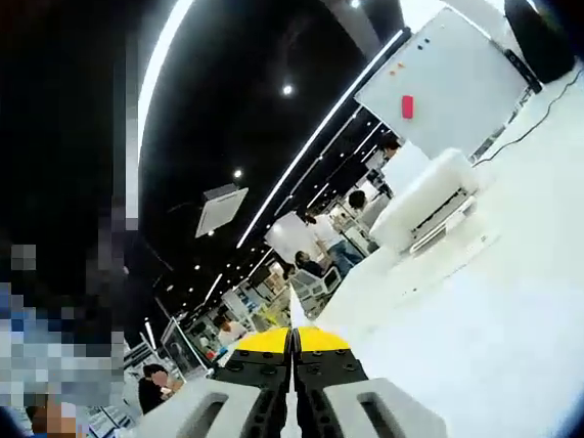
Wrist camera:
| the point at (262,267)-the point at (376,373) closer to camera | the point at (376,373) |
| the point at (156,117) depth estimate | 5 feet |
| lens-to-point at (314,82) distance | 10 feet |
